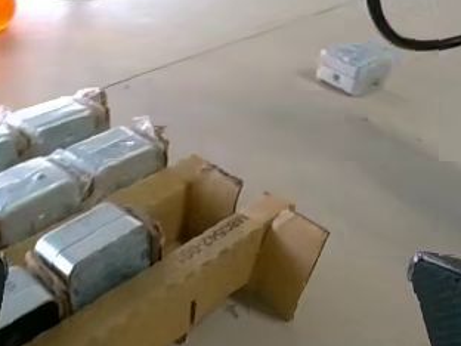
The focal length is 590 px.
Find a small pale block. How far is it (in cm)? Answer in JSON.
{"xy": [355, 68], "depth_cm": 42.5}
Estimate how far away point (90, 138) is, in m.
0.27
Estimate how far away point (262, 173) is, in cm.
33.9
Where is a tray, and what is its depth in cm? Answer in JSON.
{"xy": [192, 268], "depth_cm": 22.4}
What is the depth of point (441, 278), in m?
0.09
